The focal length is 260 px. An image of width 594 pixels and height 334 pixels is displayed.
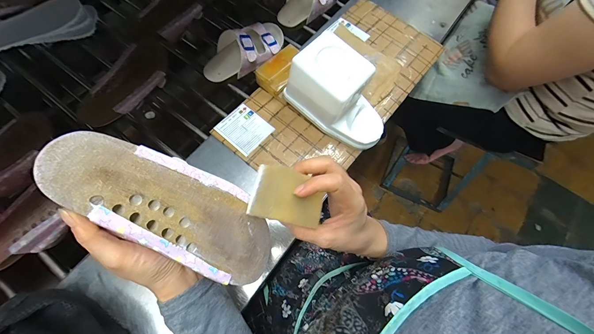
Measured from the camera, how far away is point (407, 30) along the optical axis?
0.613 m

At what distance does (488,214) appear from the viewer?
1.304 meters

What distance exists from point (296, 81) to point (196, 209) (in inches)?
10.79

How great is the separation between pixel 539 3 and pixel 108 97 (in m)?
0.883

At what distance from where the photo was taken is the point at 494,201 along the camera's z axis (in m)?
1.329

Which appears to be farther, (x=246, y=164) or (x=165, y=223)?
(x=246, y=164)

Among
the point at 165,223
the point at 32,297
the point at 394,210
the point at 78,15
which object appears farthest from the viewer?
the point at 394,210

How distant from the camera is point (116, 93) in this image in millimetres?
520

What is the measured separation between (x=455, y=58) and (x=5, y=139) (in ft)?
3.396

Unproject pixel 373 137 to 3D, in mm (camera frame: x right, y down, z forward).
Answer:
(136, -53, 468)

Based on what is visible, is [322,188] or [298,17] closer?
[322,188]

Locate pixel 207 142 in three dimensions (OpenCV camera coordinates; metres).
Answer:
(-0.164, -0.044, 0.481)

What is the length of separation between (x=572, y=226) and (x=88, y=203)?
6.186 feet

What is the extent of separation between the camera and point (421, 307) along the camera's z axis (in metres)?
0.195

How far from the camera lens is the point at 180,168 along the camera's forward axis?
0.249m

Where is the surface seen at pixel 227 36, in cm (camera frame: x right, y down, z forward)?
(-14.5, -27.3, 54.8)

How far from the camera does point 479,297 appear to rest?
0.181m

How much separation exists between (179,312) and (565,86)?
767 millimetres

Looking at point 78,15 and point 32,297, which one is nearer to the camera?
point 32,297

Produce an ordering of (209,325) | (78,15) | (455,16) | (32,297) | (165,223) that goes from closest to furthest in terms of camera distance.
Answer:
(165,223) < (209,325) < (32,297) < (78,15) < (455,16)

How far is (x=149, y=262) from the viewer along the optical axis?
0.768 ft

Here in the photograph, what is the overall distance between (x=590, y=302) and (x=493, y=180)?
1.467m

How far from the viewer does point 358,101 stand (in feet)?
1.573
